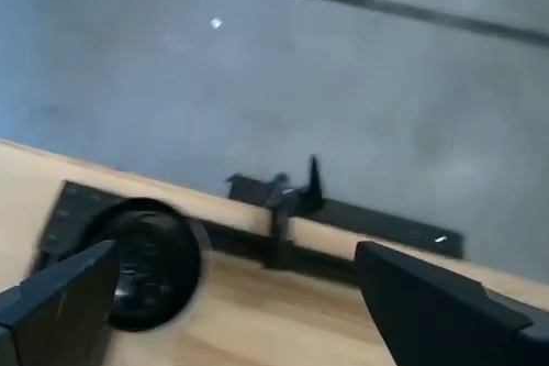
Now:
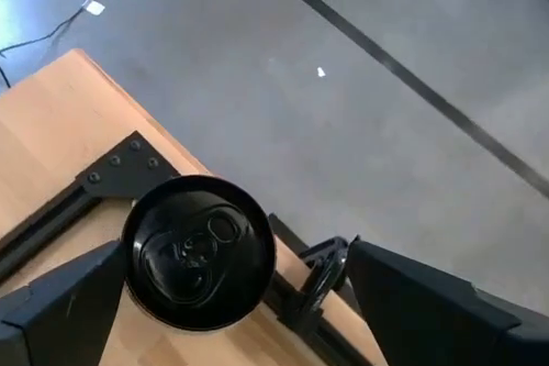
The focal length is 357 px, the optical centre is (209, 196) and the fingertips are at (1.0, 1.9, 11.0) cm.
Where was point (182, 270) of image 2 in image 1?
[136, 282]
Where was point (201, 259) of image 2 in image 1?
[144, 268]
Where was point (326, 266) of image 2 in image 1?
[279, 204]
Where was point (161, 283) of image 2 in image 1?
[128, 302]
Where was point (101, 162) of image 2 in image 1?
[52, 222]
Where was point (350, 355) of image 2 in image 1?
[336, 263]
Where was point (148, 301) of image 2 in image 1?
[131, 323]
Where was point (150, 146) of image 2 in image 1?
[84, 186]
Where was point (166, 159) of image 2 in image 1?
[103, 190]
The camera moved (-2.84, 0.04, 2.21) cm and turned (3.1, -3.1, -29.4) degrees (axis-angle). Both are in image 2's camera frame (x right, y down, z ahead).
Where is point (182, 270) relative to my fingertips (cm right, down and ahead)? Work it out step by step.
Same point in image 1: (136, 282)
Lens distortion: small
Without the rotation = (136, 282) rotated by (-3.1, 3.1, 29.4) degrees = (117, 258)
Shift in x = 117 − 182 = -65 px
Pixels from centre = 117 − 209 = -92 px
Depth = (focal length × move right − pixels from centre × move ahead) ÷ shift = (357 × (-2.84) − (-92) × 2.21) ÷ (-65) = (-1013.88 − (-203.32)) ÷ (-65) = -810.56 ÷ (-65) = 12.5 cm
Right of the camera = (x − centre x) × depth ÷ focal length = (182 − 209) × 12.5 ÷ 357 = -0.9 cm
Down from the camera = (y − centre y) × depth ÷ focal length = (270 − 196) × 12.5 ÷ 357 = 2.6 cm
From the fingertips = (right, down, depth) − fingertips = (-0.9, 2.6, 12.5) − (1.0, 1.9, 11.0) = (-1.9, 0.7, 1.5) cm
If I closed now, would that point be between the fingertips? maybe
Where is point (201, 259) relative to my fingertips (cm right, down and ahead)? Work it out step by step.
Same point in image 1: (144, 268)
Lens distortion: small
Without the rotation = (144, 268) rotated by (-3.1, 3.1, 29.4) degrees = (131, 250)
Shift in x = 131 − 201 = -70 px
Pixels from centre = 131 − 209 = -78 px
Depth = (focal length × move right − pixels from centre × move ahead) ÷ shift = (357 × (-2.84) − (-78) × 2.21) ÷ (-70) = (-1013.88 − (-172.38)) ÷ (-70) = -841.5 ÷ (-70) = 12.0 cm
Right of the camera = (x − centre x) × depth ÷ focal length = (201 − 209) × 12.0 ÷ 357 = -0.3 cm
Down from the camera = (y − centre y) × depth ÷ focal length = (259 − 196) × 12.0 ÷ 357 = 2.1 cm
From the fingertips = (right, down, depth) − fingertips = (-0.3, 2.1, 12.0) − (1.0, 1.9, 11.0) = (-1.3, 0.2, 1.0) cm
If I closed now, would that point be between the fingertips? maybe
